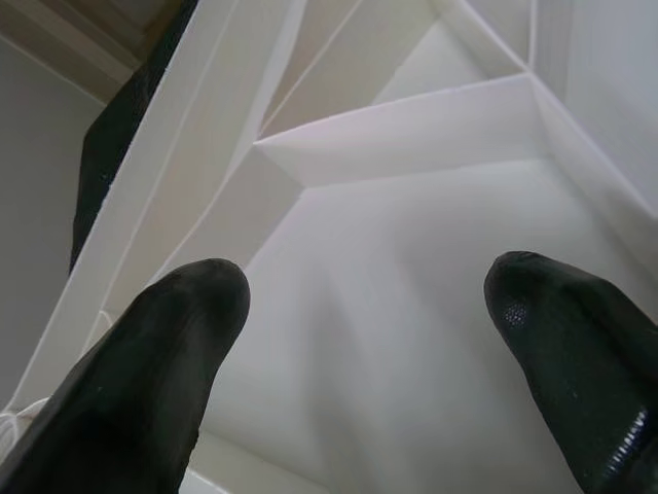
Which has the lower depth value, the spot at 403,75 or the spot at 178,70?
the spot at 403,75

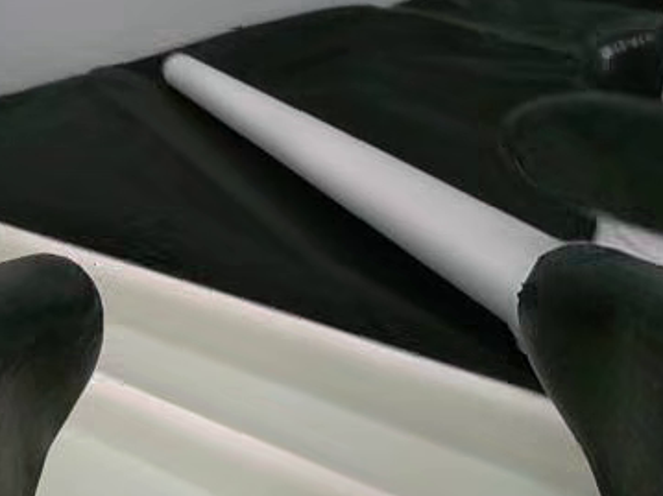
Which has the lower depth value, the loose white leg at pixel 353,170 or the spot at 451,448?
the spot at 451,448

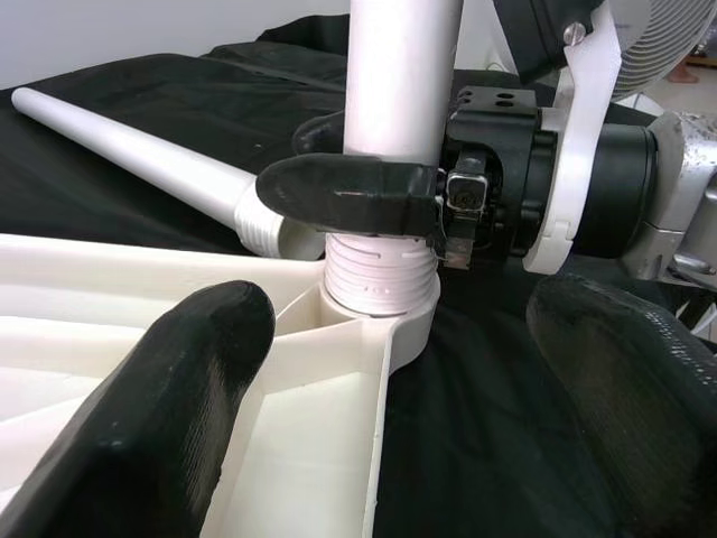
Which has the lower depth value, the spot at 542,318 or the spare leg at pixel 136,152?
the spot at 542,318

